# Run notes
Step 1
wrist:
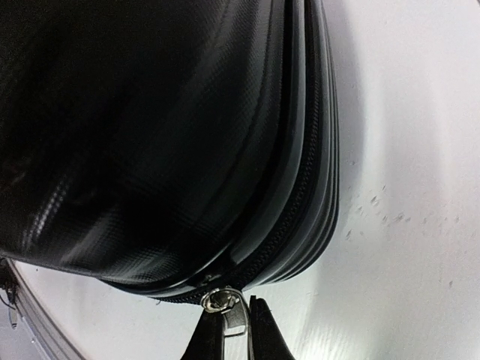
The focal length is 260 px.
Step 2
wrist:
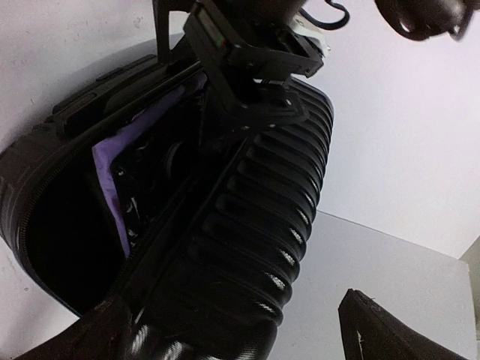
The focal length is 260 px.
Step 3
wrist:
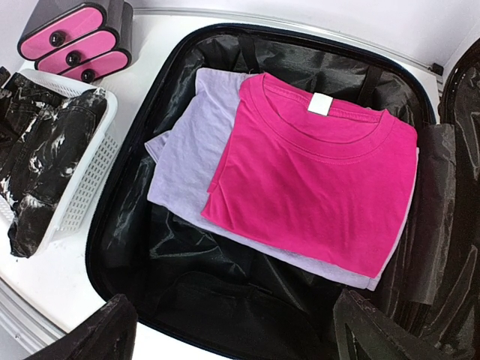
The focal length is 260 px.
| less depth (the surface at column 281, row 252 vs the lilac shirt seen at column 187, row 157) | surface at column 281, row 252 |
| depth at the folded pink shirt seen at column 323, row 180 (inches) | 10.9 |
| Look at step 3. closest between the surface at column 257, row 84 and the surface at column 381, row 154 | surface at column 381, row 154 |
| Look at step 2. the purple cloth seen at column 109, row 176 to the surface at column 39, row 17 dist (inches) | 7.2 |
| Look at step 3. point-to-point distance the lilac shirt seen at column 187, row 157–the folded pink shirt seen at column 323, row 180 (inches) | 6.5 |
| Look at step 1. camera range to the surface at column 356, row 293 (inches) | 6.6 |
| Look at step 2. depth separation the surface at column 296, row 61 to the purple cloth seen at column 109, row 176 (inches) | 4.9 |
